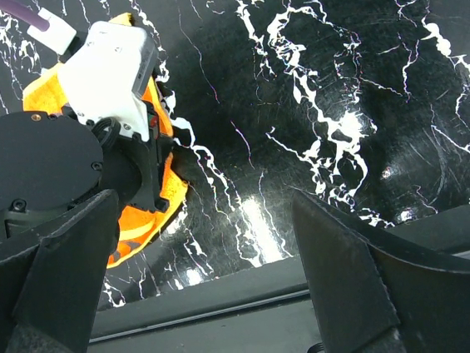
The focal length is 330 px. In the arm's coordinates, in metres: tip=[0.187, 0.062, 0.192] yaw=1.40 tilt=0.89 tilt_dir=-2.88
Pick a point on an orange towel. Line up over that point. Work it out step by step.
Orange towel: pixel (43, 95)
Where the gripper would land: (293, 161)
Gap right in the image ~ -0.332 m
Gap up in the image ~ 0.079 m
Image right, in the arm's axes = (cos(yaw), sin(yaw)) = (cos(1.40), sin(1.40)) = (0.170, 0.985)
Image up, in the arm's axes = (-sin(yaw), cos(yaw)) = (-0.985, 0.170)
Move = gap right * image right + gap up * image up = -0.332 * (0.170, 0.985) + 0.079 * (-0.985, 0.170) = (-0.134, -0.314) m
New position = tip + move = (0.187, 0.062) + (-0.134, -0.314) = (0.053, -0.252) m
Distance to move = sqrt((-0.134)**2 + (-0.314)**2) = 0.341 m
Already lined up (within 0.02 m)? 0.341 >= 0.02, so no
